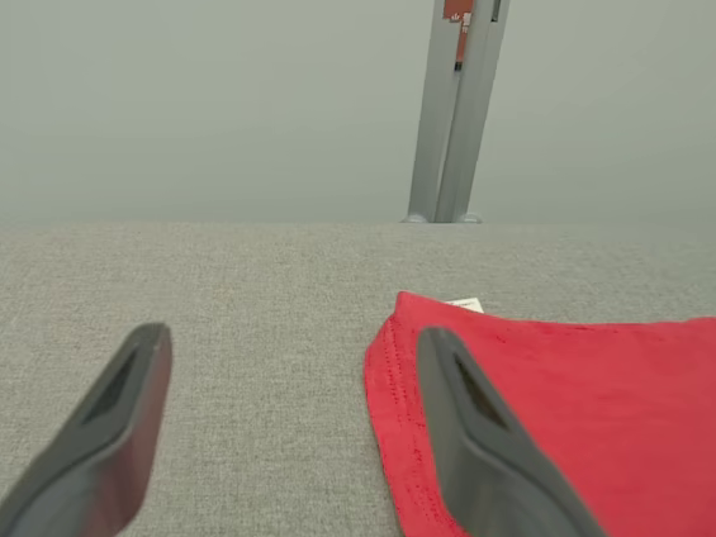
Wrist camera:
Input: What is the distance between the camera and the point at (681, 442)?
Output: That's 275 mm.
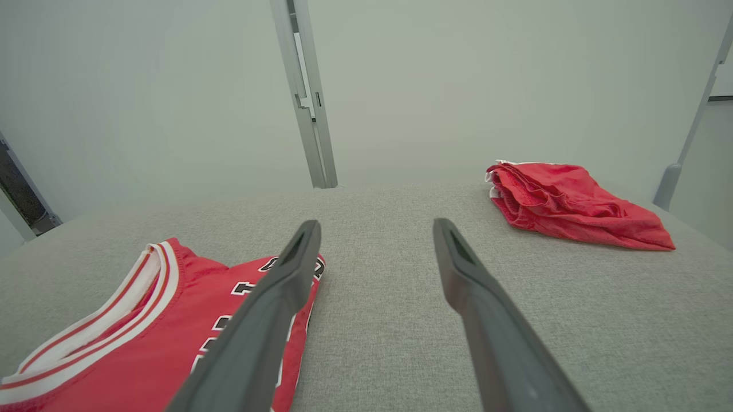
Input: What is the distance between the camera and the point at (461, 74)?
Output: That's 675 mm.
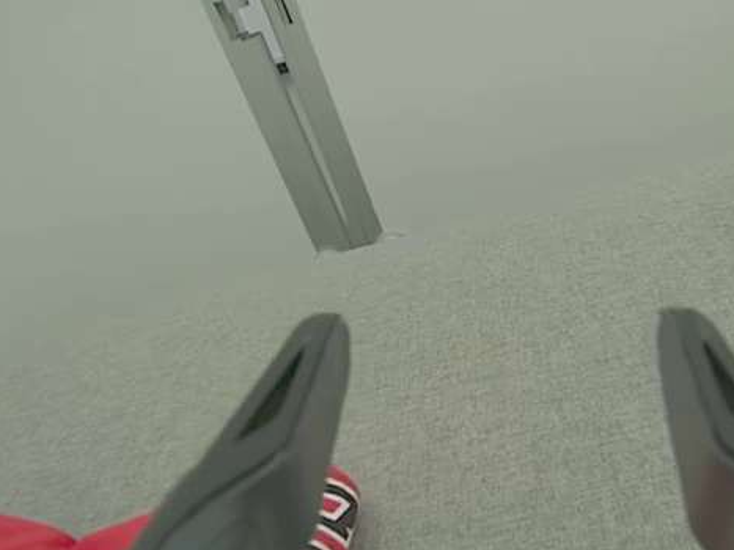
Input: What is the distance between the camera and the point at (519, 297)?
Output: That's 366 mm.
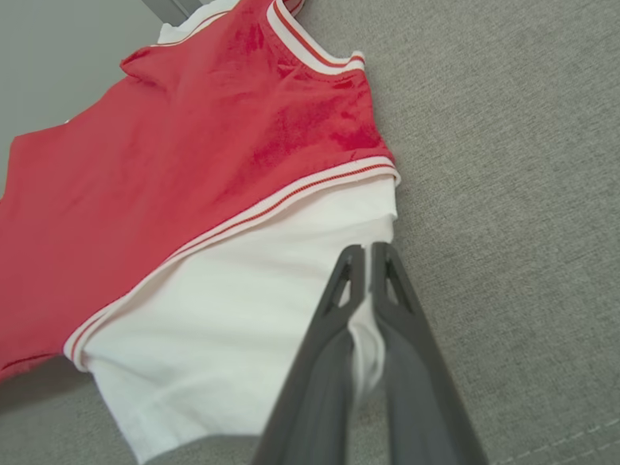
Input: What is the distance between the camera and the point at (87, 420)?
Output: That's 231 mm.
